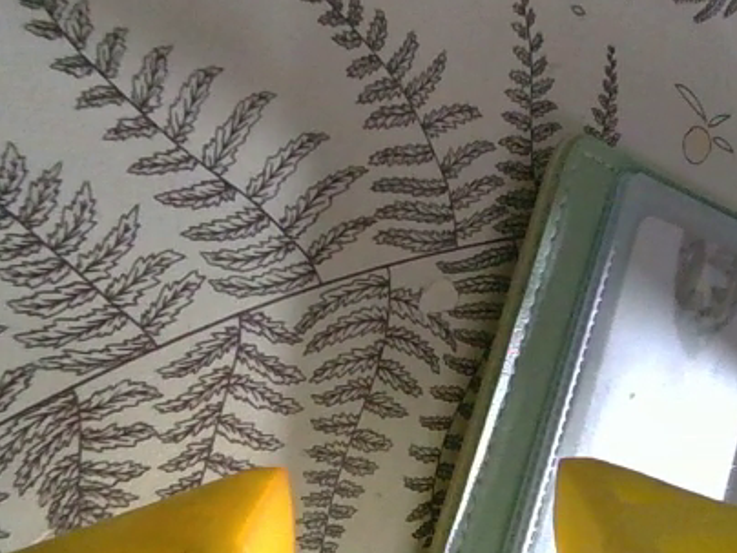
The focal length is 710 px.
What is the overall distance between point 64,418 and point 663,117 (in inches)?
4.59

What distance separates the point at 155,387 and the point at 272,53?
0.05 metres

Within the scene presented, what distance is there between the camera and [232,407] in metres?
0.10

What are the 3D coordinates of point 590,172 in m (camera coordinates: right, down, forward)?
(0.038, -0.018, 0.119)

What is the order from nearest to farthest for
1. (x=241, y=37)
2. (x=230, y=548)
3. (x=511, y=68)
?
(x=230, y=548) → (x=241, y=37) → (x=511, y=68)

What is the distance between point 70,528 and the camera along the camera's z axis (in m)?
0.10

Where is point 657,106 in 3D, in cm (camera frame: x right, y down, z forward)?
(5.7, -3.3, 13.5)

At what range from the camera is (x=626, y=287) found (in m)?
0.12

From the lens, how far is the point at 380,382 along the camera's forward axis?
0.11m

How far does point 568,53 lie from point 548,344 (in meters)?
0.05

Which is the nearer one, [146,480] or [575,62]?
[146,480]

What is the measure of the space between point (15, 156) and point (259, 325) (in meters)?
0.04

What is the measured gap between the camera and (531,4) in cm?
11.8

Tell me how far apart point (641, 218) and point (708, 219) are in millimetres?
18

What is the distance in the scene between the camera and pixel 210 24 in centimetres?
9.5

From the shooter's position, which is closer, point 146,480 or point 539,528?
point 146,480

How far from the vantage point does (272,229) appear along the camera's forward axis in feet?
0.34

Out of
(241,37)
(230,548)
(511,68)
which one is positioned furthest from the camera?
(511,68)

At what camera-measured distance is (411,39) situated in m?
0.11

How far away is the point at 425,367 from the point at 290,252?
0.03 meters

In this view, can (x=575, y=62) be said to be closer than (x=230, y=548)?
No

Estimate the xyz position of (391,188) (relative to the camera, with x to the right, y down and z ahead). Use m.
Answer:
(0.004, -0.014, 0.111)

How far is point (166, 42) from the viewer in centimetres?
9.3
